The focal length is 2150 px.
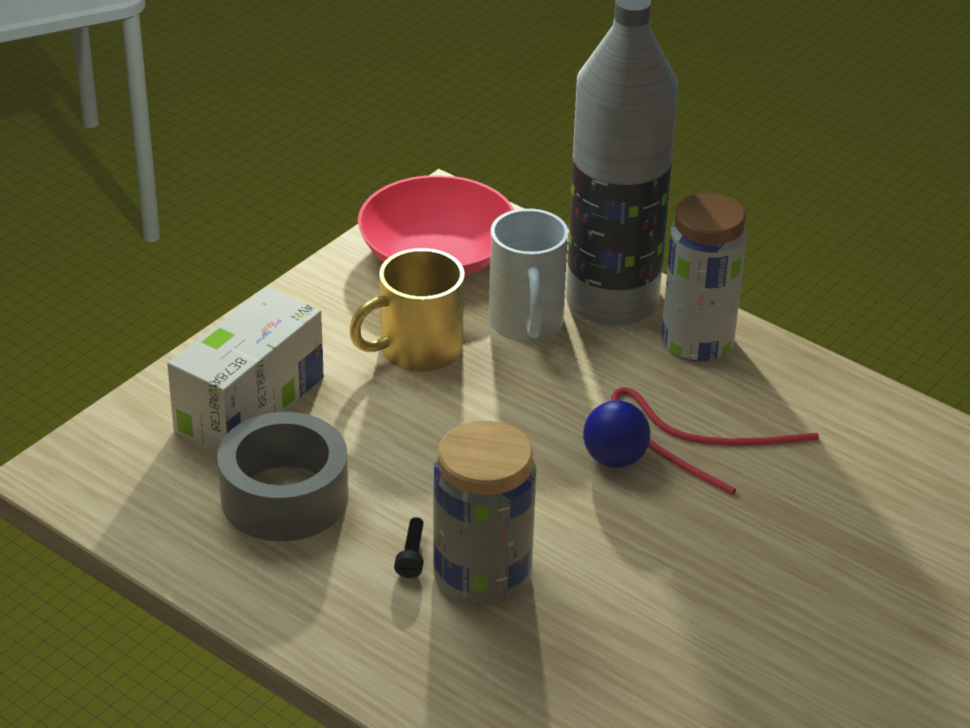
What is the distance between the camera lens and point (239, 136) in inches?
153.23

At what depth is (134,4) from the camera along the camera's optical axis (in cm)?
334.9

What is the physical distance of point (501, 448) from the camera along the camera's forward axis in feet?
5.362

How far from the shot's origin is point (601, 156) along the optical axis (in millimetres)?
1862

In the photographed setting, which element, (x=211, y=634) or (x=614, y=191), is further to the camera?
(x=614, y=191)

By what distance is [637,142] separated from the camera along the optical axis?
184.8cm

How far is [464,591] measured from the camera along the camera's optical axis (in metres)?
1.676

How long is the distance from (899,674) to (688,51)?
8.685 ft

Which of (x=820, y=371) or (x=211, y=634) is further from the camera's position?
(x=820, y=371)

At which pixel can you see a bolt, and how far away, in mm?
(411, 555), 1700 mm

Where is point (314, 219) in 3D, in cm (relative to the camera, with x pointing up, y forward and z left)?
(24.8, 369.4, 29.4)

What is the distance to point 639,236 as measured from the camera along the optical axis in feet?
6.276

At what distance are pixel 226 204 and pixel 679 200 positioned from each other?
788 millimetres

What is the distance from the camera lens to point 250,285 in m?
3.544

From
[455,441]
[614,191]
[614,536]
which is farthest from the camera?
[614,191]

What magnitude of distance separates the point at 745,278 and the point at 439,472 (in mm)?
2017

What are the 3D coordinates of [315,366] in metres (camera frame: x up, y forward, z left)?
(-0.002, 1.885, 0.148)

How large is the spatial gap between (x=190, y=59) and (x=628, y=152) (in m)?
2.378
